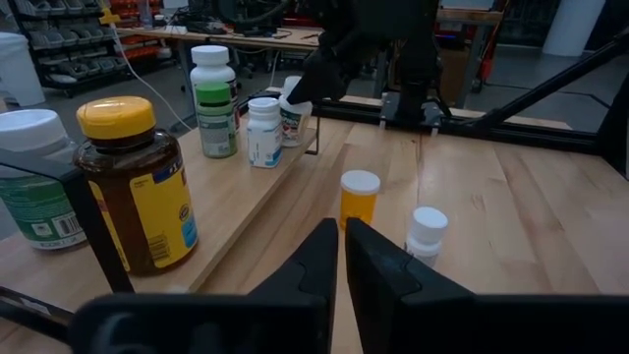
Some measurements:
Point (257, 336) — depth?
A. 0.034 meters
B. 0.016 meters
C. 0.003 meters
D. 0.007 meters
A. 0.034 meters
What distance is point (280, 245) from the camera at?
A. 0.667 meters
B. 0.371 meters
B. 0.371 meters
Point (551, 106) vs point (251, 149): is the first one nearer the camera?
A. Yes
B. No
B. No
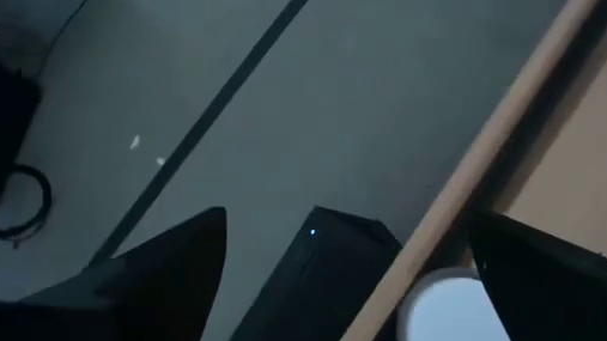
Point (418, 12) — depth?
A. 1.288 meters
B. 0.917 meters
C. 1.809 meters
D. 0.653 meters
A. 1.288 meters
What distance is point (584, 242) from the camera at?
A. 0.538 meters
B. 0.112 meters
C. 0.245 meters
C. 0.245 meters
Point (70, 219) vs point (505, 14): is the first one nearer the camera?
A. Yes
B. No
B. No
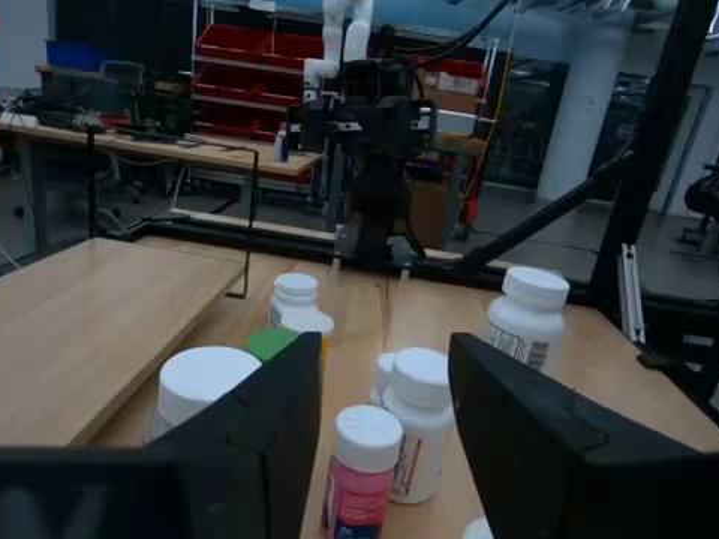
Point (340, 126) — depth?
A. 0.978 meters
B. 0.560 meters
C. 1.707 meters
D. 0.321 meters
B. 0.560 meters
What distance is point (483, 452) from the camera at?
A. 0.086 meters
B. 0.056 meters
A. 0.086 meters
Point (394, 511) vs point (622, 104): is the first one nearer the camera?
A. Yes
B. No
A. Yes
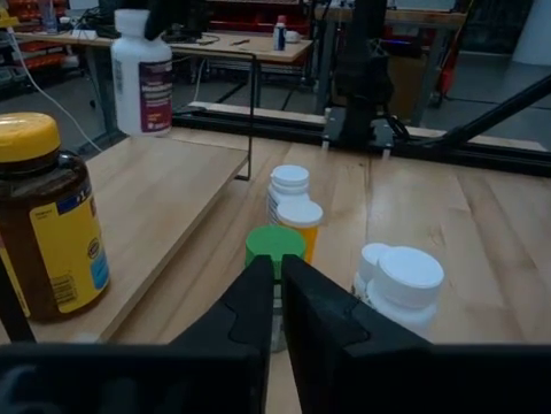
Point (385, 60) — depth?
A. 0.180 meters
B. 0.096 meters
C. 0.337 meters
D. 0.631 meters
D. 0.631 meters
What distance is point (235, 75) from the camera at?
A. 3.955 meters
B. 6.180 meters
A. 3.955 meters
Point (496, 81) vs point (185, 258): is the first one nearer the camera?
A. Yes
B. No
B. No
